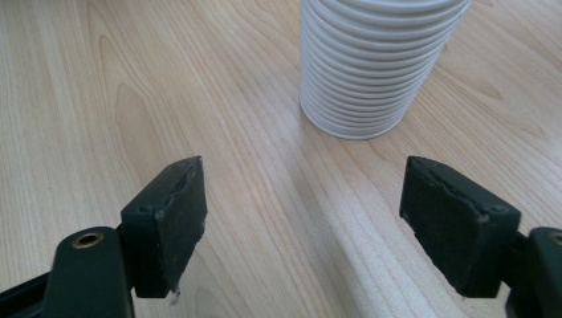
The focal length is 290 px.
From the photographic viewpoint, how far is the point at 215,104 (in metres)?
0.202

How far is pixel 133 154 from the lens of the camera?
7.41 inches

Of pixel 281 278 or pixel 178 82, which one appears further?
pixel 178 82

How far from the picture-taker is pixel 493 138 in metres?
0.180

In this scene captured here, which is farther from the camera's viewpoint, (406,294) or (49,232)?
(49,232)

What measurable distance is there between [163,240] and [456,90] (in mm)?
207

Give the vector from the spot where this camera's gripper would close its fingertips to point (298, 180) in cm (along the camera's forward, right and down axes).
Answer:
(6.2, 0.2, 0.7)

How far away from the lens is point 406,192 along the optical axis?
0.095 m

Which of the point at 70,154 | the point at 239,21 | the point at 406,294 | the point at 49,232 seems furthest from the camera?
the point at 239,21

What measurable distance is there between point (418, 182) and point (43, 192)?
0.698 feet

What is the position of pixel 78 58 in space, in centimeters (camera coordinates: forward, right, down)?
(22.7, -16.0, -7.9)

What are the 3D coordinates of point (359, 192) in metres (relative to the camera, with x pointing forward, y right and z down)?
(0.169, 0.047, 0.020)

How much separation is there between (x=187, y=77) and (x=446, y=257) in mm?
197

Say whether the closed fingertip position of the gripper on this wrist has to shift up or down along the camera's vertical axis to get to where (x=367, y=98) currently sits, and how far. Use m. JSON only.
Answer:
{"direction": "up", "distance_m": 0.037}

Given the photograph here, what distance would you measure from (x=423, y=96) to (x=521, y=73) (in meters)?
0.073

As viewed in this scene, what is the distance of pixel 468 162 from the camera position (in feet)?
0.570

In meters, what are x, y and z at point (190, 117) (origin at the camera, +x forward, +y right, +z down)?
(0.198, -0.062, -0.029)

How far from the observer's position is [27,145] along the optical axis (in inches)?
7.70

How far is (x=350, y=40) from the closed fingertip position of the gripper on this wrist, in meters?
0.059

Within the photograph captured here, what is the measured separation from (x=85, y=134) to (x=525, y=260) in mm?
234

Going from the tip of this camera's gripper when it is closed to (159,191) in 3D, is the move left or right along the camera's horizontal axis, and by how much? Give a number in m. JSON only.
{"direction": "left", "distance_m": 0.040}

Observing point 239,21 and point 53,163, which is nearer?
point 53,163

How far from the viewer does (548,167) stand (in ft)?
0.557

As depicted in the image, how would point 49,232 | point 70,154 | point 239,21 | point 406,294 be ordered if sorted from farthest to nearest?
point 239,21 > point 70,154 > point 49,232 > point 406,294

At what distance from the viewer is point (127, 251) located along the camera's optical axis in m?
0.066

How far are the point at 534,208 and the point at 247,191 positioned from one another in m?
0.163

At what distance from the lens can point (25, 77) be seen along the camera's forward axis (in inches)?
8.74
